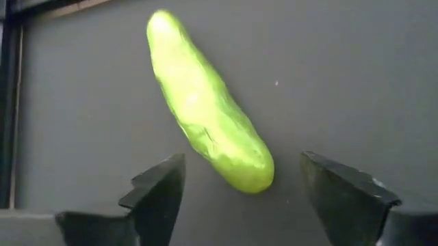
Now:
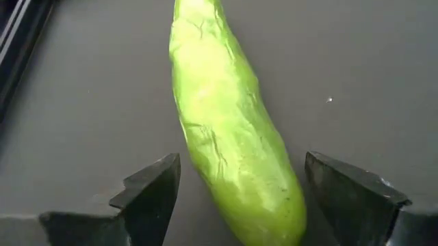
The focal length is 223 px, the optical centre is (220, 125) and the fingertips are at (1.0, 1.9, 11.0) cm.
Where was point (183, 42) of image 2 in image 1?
[163, 66]
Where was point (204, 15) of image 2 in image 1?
[174, 42]
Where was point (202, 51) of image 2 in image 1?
[180, 70]
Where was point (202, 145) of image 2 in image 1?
[199, 137]
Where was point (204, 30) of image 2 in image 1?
[177, 54]
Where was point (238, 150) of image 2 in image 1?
[224, 135]
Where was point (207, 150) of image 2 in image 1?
[203, 139]
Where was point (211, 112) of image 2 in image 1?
[199, 113]
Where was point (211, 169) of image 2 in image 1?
[210, 151]
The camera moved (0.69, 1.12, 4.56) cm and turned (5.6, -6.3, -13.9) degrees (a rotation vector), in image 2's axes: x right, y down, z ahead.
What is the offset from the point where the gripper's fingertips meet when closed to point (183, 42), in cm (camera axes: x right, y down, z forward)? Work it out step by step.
Match in image 1: (163, 66)
Lens distortion: small
Corrected for the turn = (163, 66) rotated by (-5.6, 6.3, 13.9) degrees = (202, 81)
Shift in y = 81 − 42 = 39 px
Pixels from centre = 81 − 125 = -44 px
Depth = (focal length × move down − pixels from centre × move ahead) / shift = (223 × 1.12 − (-44) × 4.56) / 39 = (249.76 − (-200.64)) / 39 = 450.4 / 39 = 11.5 cm
Right of the camera = (x − centre x) × depth / focal length = (183 − 220) × 11.5 / 223 = -1.9 cm
Down from the camera = (y − centre y) × depth / focal length = (42 − 125) × 11.5 / 223 = -4.3 cm
Offset = (right, down, depth) − fingertips = (-1.9, -4.3, 11.5) − (1.0, 1.9, 11.0) = (-2.9, -6.2, 0.5) cm
Between the fingers? no
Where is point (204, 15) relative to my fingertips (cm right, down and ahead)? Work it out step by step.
Match in image 1: (174, 42)
Lens distortion: small
Corrected for the turn = (174, 42) rotated by (-5.6, 6.3, 13.9) degrees = (218, 61)
Shift in y = 61 − 15 = 46 px
Pixels from centre = 61 − 125 = -64 px
Depth = (focal length × move down − pixels from centre × move ahead) / shift = (223 × 1.12 − (-64) × 4.56) / 46 = (249.76 − (-291.84)) / 46 = 541.6 / 46 = 11.8 cm
Right of the camera = (x − centre x) × depth / focal length = (204 − 220) × 11.8 / 223 = -0.8 cm
Down from the camera = (y − centre y) × depth / focal length = (15 − 125) × 11.8 / 223 = -5.8 cm
Offset = (right, down, depth) − fingertips = (-0.8, -5.8, 11.8) − (1.0, 1.9, 11.0) = (-1.8, -7.7, 0.8) cm
Between the fingers? no
